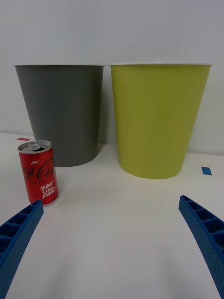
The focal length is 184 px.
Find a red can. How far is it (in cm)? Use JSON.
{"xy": [39, 171], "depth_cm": 28.5}
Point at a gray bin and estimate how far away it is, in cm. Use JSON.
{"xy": [61, 112], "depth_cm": 38.1}
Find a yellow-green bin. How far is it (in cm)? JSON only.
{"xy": [158, 116], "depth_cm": 33.2}
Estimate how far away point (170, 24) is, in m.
0.413
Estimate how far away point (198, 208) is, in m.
0.133
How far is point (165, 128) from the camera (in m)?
0.342
